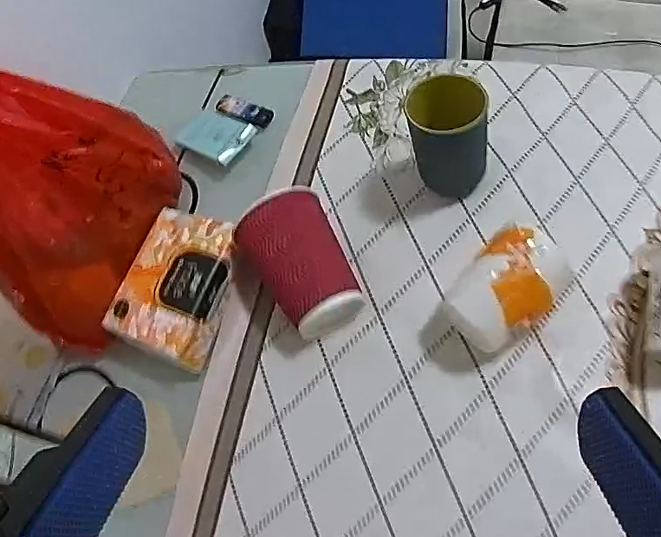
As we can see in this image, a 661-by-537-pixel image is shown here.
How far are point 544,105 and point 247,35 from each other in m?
0.71

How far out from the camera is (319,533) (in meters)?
0.39

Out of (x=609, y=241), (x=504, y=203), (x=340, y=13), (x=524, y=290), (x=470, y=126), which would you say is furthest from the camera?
(x=340, y=13)

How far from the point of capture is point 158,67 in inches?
30.33

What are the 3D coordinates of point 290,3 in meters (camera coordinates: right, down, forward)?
(-0.092, -0.569, 1.049)

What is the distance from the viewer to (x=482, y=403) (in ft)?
1.32

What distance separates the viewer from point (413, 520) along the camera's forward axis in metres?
0.38

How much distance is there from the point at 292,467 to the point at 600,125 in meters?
0.45

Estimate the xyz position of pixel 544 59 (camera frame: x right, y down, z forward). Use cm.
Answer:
(41.8, -40.7, 92.6)

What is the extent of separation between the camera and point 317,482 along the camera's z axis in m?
0.41

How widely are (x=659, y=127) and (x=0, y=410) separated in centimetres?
73.7

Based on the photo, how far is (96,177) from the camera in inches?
18.35

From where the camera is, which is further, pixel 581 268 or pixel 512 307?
pixel 581 268

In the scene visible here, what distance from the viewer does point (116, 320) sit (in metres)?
0.46

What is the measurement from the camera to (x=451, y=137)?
1.333ft

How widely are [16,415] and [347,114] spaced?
0.49m

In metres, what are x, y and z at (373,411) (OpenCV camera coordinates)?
(0.034, 0.117, 0.423)

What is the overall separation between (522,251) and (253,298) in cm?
24.8

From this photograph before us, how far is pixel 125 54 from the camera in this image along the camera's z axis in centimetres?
69.2

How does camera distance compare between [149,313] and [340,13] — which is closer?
[149,313]

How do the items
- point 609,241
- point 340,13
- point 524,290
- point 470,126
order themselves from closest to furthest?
point 524,290 → point 470,126 → point 609,241 → point 340,13

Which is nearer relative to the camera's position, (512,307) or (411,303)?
(512,307)

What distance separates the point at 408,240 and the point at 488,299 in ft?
0.42
